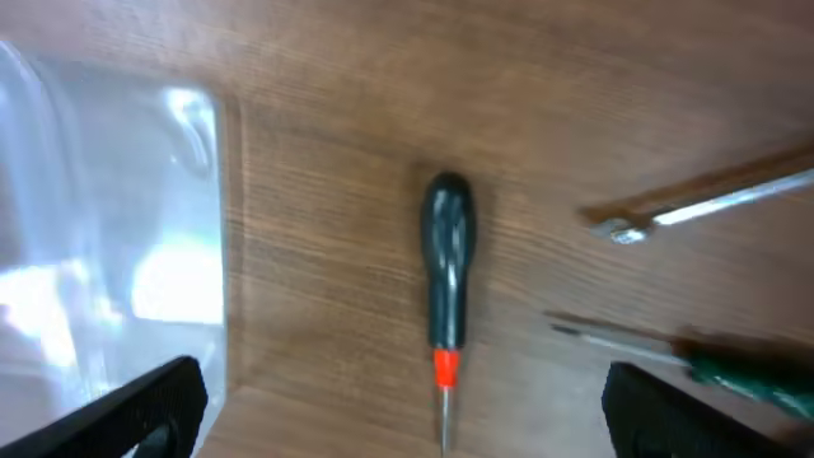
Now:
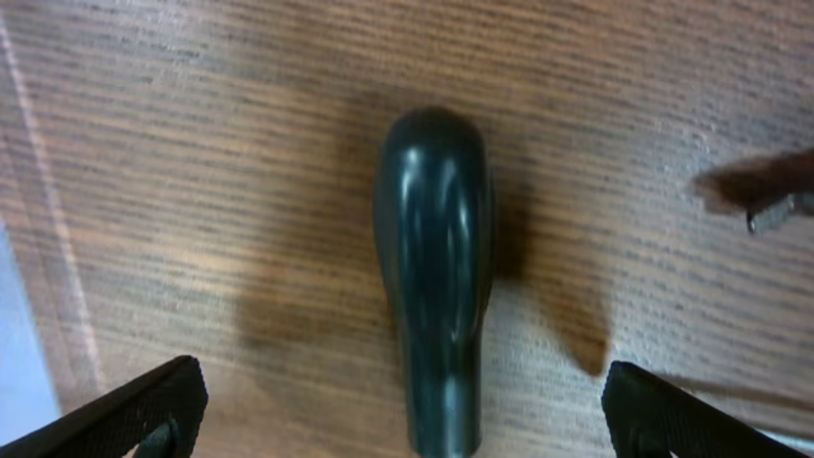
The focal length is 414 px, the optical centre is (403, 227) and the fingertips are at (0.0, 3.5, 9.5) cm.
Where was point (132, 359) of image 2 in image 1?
[269, 296]
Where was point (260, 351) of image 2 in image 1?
[344, 293]
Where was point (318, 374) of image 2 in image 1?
[376, 308]
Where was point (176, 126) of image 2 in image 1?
[320, 171]
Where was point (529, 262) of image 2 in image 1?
[492, 247]
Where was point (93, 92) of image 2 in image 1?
[281, 154]
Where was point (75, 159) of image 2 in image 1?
[263, 184]
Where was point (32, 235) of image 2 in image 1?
[230, 223]
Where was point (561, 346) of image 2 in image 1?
[509, 294]
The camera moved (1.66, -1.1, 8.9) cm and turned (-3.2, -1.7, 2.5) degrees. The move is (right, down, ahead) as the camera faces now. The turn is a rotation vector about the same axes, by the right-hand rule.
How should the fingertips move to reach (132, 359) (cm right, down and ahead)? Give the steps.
Match in image 1: (269, 296)
Lens distortion: small
With the camera's turn undone = (269, 296) rotated by (3.2, 1.7, -2.5) degrees = (286, 277)
Disparity in x = 286 - 132 = 154 px
Pixels from centre = 286 - 403 = -117 px
Depth = (focal length * move right - pixels from centre * move ahead) / disparity = (414 * 1.66 - (-117) * 8.9) / 154 = (687.24 - (-1041.3)) / 154 = 1728.54 / 154 = 11.2 cm
Right of the camera = (x - centre x) * depth / focal length = (132 - 403) * 11.2 / 414 = -7.3 cm
Down from the camera = (y - centre y) * depth / focal length = (359 - 227) * 11.2 / 414 = 3.6 cm
Offset = (right, down, depth) - fingertips = (-7.3, 3.6, 11.2) - (0.0, 3.5, 9.5) = (-7.3, 0.1, 1.7) cm
Between the fingers? no
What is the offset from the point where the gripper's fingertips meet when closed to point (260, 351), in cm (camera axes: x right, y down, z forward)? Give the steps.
Match in image 1: (344, 293)
Lens distortion: small
With the camera's turn undone = (344, 293) rotated by (3.2, 1.7, -2.5) degrees = (359, 271)
Disparity in x = 359 - 260 = 99 px
Pixels from centre = 359 - 403 = -44 px
Depth = (focal length * move right - pixels from centre * move ahead) / disparity = (414 * 1.66 - (-44) * 8.9) / 99 = (687.24 - (-391.6)) / 99 = 1078.84 / 99 = 10.9 cm
Right of the camera = (x - centre x) * depth / focal length = (260 - 403) * 10.9 / 414 = -3.8 cm
Down from the camera = (y - centre y) * depth / focal length = (351 - 227) * 10.9 / 414 = 3.3 cm
Offset = (right, down, depth) - fingertips = (-3.8, 3.3, 10.9) - (0.0, 3.5, 9.5) = (-3.8, -0.2, 1.4) cm
Between the fingers? maybe
